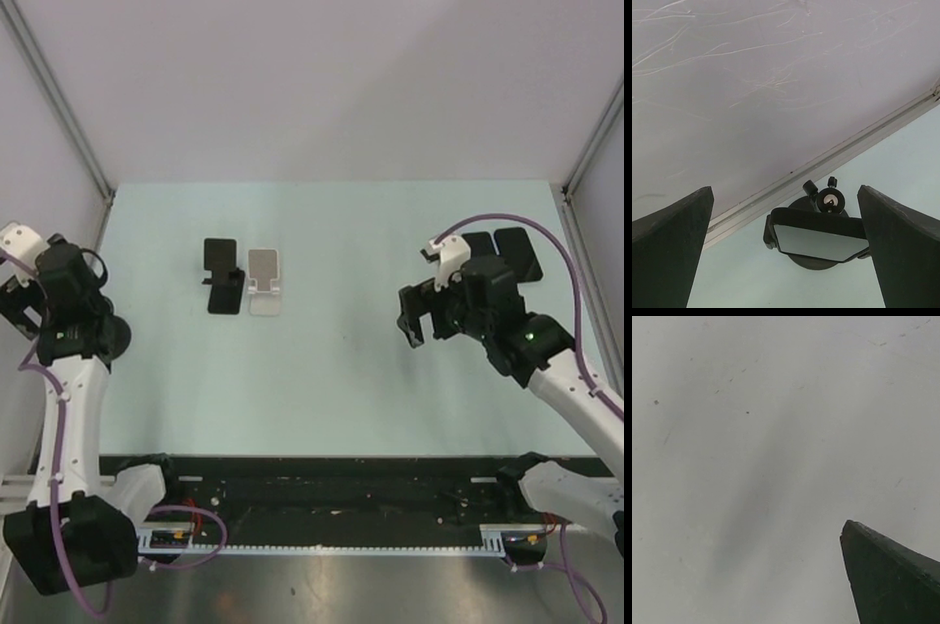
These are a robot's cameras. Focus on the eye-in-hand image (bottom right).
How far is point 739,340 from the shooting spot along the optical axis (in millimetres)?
358

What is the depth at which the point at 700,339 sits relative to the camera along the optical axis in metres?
0.355

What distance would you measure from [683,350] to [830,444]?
16.1 centimetres

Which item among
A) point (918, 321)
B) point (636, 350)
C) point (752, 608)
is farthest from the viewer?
point (918, 321)

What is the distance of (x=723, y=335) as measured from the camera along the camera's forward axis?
0.357 m

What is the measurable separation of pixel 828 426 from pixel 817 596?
0.149 metres

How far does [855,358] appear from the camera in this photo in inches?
14.31

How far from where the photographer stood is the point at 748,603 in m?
0.327

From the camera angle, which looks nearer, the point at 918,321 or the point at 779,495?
the point at 779,495

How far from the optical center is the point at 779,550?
335mm

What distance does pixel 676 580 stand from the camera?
32.5 centimetres

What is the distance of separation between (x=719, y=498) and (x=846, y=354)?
0.570 feet

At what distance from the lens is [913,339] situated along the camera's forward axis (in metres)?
0.370

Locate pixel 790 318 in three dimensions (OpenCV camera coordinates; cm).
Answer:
(0.4, -14.0, 36.4)

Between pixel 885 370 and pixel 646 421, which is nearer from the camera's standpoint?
pixel 646 421

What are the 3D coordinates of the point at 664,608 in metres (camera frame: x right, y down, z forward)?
(-0.105, 0.122, 0.321)

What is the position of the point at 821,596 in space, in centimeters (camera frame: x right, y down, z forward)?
(3.0, 10.9, 33.3)

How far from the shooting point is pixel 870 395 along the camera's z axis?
0.360 metres

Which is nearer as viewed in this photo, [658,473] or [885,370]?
[658,473]

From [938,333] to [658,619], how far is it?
35.9cm

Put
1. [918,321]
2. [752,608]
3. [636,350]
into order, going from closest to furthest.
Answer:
[752,608] → [636,350] → [918,321]

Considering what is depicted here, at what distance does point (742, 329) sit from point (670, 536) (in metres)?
0.202

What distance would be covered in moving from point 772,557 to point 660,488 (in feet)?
0.383
